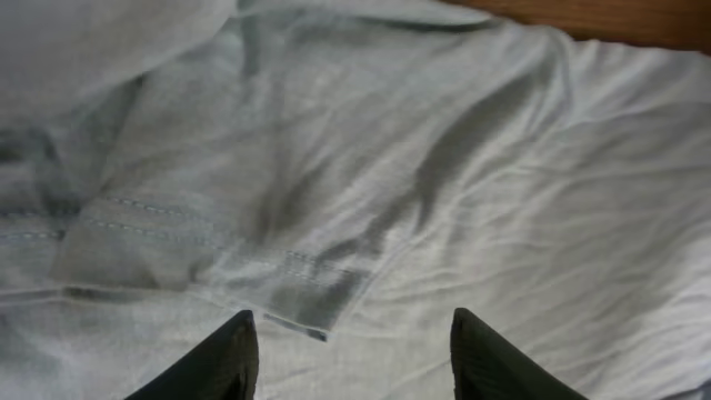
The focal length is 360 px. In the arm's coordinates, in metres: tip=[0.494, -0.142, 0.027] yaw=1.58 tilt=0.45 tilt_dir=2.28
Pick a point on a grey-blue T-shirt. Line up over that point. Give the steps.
Grey-blue T-shirt: at (511, 167)
Where the gripper would land: (320, 281)
Gap right in the picture: about 0.080 m
Gap up in the picture: about 0.039 m
Picture right, in the arm's axes = (cos(yaw), sin(yaw)) = (cos(1.58), sin(1.58)) = (-0.009, 1.000)
Picture up, in the arm's axes = (-sin(yaw), cos(yaw)) = (-1.000, -0.009)
Move = gap right * picture right + gap up * picture up = 0.080 * (-0.009, 1.000) + 0.039 * (-1.000, -0.009) = (-0.040, 0.080) m
New position = tip + move = (0.494, -0.142) + (-0.040, 0.080) = (0.454, -0.062) m
Distance to move = sqrt((-0.040)^2 + 0.080^2) = 0.089 m
Lined up already (within 0.02 m)? 0.089 >= 0.02, so no
